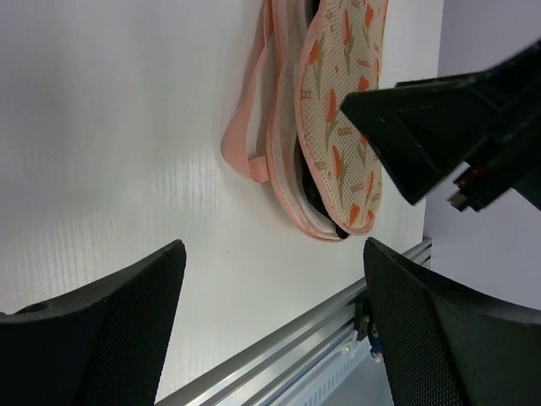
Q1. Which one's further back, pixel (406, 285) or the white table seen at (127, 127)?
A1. The white table seen at (127, 127) is the more distant one.

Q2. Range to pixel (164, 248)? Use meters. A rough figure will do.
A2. About 0.13 meters.

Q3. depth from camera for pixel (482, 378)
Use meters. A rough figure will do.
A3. Estimated at 0.06 meters.

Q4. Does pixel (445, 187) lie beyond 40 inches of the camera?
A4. no

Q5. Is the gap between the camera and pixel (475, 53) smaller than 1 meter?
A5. yes

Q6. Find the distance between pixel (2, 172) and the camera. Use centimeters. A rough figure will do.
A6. The camera is 15 centimeters from pixel (2, 172).

